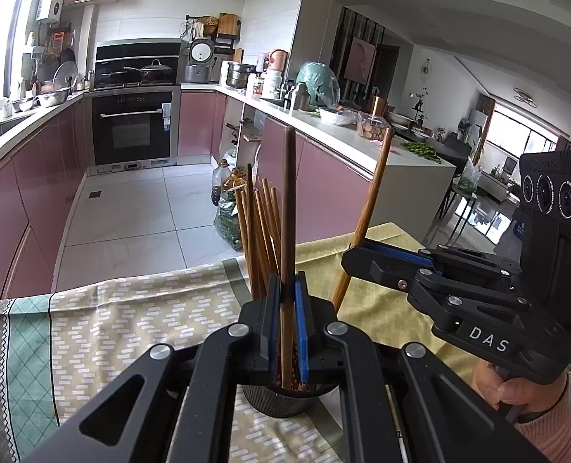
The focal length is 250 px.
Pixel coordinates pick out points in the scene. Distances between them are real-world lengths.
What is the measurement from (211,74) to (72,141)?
1557mm

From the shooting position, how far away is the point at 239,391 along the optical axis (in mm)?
243

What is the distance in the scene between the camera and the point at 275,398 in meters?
0.19

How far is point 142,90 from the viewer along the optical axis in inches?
65.37

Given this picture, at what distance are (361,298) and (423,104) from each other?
520.5cm

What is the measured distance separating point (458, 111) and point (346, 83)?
3.81 meters

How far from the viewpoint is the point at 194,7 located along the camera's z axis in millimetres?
1715

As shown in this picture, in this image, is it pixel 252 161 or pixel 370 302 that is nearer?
pixel 370 302

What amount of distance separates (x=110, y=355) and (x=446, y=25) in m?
4.11

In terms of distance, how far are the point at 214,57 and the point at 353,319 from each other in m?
2.78

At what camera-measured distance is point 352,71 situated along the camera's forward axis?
3.11 meters

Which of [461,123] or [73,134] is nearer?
[73,134]

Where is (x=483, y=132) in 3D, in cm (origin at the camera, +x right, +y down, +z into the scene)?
(518.3, -246.6, 475.9)

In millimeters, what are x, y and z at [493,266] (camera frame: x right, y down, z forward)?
(156, 29, 143)

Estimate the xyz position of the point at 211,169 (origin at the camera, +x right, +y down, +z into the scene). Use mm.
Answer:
(-708, -583, 2301)

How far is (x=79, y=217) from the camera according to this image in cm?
136.9

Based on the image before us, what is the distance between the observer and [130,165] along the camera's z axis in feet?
6.54

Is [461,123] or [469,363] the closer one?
[469,363]

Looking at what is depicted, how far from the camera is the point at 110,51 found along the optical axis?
1.52 m

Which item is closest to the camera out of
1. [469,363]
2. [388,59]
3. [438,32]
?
[469,363]

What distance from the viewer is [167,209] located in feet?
5.55

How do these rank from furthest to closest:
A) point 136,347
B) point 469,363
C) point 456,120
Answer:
point 456,120
point 469,363
point 136,347

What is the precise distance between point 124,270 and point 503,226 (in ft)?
16.18
